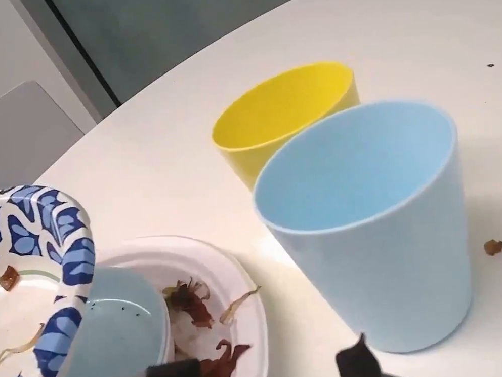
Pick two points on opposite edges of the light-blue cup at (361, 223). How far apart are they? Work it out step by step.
Real size ≈ 9.9 cm
Opposite edges: (348, 109), (377, 347)
Size in pixels = √((377 - 348)² + (347 - 109)²) = 240 px
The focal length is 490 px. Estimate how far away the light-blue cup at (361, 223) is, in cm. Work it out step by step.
Depth = focal length · real size / size in pixels = 490 · 9.9 / 240 = 20.2 cm
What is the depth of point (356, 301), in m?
0.182
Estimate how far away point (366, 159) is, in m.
0.211
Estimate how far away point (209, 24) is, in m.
1.010
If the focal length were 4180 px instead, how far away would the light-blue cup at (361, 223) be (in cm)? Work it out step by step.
Depth = focal length · real size / size in pixels = 4180 · 9.9 / 240 = 172.4 cm
